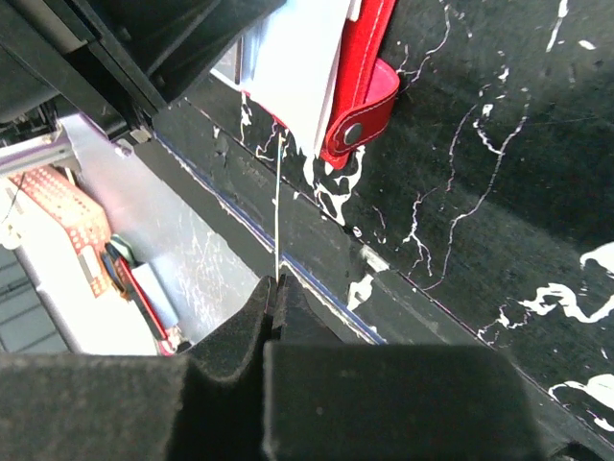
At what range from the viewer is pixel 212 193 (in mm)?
364

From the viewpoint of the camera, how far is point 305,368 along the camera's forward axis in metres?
0.032

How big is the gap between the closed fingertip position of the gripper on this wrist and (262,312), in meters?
0.045

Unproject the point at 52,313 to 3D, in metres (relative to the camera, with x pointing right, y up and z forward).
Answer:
(-1.450, -0.473, 2.317)

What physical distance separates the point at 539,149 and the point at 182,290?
0.534 m

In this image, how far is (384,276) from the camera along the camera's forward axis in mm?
244

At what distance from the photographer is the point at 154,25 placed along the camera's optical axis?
166 mm

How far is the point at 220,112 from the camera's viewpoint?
30.1 centimetres

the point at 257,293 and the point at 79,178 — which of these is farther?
the point at 79,178

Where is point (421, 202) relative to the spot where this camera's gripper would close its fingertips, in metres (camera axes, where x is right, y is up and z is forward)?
(0.065, 0.033, 0.050)

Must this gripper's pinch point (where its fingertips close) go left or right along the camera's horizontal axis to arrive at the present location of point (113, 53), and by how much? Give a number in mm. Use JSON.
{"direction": "left", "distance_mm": 64}

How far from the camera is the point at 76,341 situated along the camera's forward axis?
2221mm

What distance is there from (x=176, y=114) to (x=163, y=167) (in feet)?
0.292

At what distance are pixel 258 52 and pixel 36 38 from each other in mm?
115

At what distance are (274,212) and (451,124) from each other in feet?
0.537

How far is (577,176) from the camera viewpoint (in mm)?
143

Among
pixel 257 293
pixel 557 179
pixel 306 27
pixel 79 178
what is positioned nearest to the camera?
pixel 257 293

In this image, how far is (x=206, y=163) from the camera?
1.170 ft

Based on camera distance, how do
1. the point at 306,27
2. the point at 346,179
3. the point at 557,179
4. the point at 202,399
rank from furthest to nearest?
1. the point at 346,179
2. the point at 306,27
3. the point at 557,179
4. the point at 202,399

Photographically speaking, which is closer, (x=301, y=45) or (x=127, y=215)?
(x=301, y=45)

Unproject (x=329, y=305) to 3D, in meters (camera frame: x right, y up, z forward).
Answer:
(0.016, -0.054, 0.299)

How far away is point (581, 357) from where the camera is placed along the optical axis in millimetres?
172

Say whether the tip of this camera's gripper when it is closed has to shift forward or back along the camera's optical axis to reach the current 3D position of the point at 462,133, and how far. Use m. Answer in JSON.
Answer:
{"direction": "forward", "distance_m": 0.019}

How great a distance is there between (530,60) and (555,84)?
0.038 ft

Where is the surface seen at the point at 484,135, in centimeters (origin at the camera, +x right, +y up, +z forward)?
(6.8, 3.6, 16.2)

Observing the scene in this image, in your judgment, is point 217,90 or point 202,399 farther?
point 217,90

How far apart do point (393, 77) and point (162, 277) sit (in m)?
0.565
